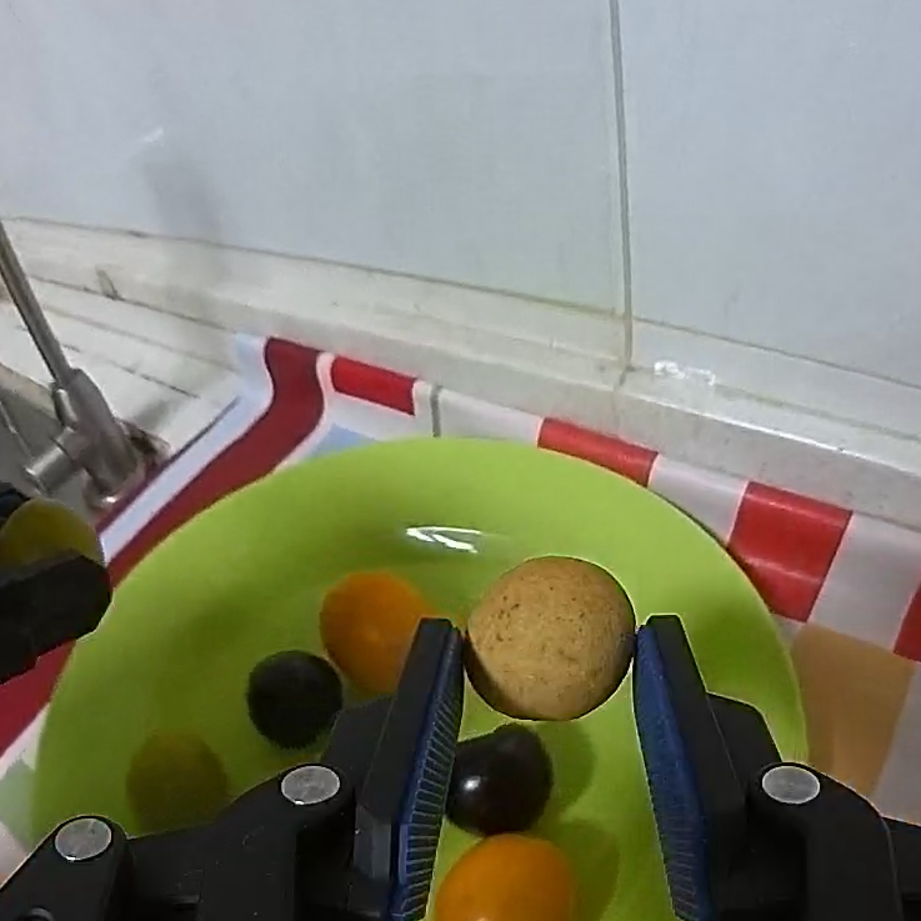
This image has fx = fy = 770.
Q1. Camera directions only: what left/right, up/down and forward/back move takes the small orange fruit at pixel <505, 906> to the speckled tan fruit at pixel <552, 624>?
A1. Right by 1.0 cm, up by 7.3 cm, back by 3.0 cm

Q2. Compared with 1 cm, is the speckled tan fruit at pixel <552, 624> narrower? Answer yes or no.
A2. No

